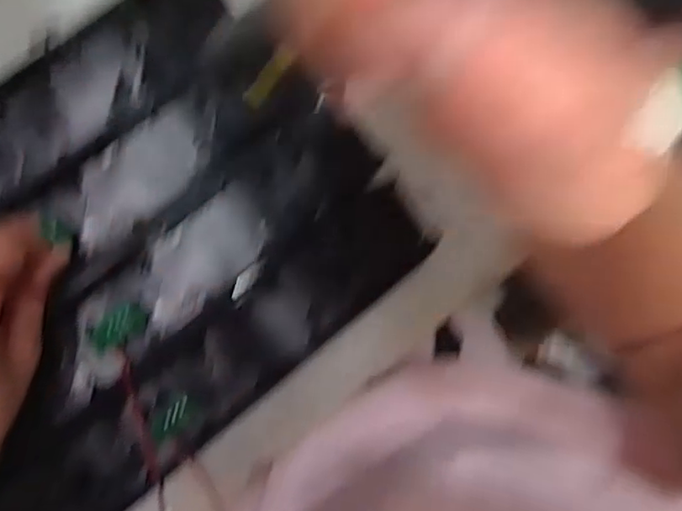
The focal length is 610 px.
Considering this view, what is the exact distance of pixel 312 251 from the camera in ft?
1.10

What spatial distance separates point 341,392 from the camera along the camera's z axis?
34.7cm

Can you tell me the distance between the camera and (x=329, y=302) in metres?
0.34

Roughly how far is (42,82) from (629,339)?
0.30 m

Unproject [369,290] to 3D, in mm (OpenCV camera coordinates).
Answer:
(14, 19, 343)

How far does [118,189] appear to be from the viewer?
31.3 centimetres

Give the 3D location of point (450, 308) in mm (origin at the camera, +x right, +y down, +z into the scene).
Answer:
(59, 30, 366)

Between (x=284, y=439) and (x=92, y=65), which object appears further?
(x=284, y=439)

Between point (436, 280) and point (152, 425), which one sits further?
point (436, 280)

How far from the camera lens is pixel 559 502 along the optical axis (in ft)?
0.65

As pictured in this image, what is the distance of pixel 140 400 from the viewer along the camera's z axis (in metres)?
0.31

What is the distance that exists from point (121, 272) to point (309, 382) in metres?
0.12

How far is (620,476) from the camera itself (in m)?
0.21

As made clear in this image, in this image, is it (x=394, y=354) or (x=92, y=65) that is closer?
(x=92, y=65)

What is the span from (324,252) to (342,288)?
0.02 metres

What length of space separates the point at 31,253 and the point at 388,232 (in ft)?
0.60

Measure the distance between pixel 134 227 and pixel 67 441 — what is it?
11.5 cm

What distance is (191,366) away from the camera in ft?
1.06

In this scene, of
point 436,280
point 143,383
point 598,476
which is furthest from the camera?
point 436,280

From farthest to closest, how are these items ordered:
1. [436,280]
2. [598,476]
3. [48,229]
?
1. [436,280]
2. [48,229]
3. [598,476]

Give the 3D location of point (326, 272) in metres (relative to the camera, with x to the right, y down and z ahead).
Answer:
(-0.009, 0.009, 0.336)

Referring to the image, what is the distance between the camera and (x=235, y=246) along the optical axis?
0.33m

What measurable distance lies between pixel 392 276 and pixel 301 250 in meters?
0.05
